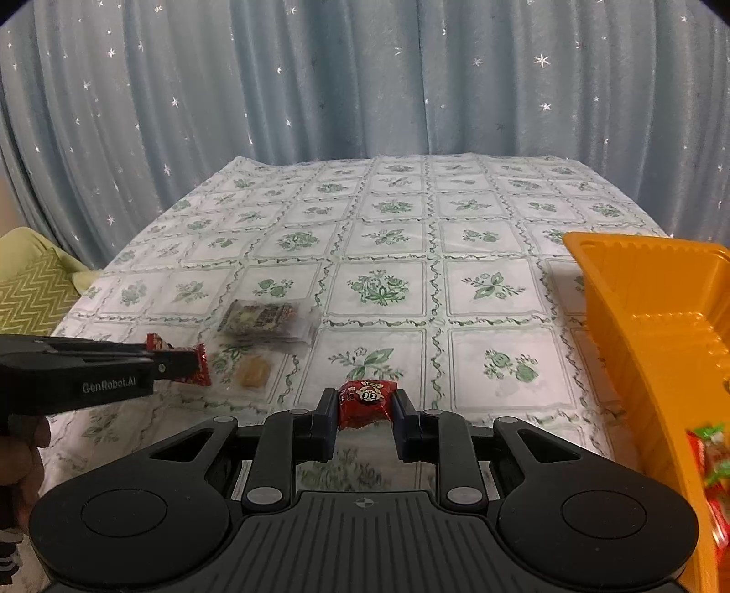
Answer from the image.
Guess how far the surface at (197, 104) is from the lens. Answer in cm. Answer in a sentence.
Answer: Measured from the camera, the surface at (197, 104) is 62.4 cm away.
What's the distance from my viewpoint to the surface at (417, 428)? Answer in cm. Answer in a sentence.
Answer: In this image, the depth of the surface at (417, 428) is roughly 9.7 cm.
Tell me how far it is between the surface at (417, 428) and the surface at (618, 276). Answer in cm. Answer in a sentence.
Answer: The 3D distance between the surface at (417, 428) and the surface at (618, 276) comes to 23.1 cm.
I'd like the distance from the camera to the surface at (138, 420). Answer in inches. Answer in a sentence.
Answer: From where the picture was taken, the surface at (138, 420) is about 8.4 in away.
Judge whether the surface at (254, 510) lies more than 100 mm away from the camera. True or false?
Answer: False
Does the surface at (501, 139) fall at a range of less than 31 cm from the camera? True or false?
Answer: False
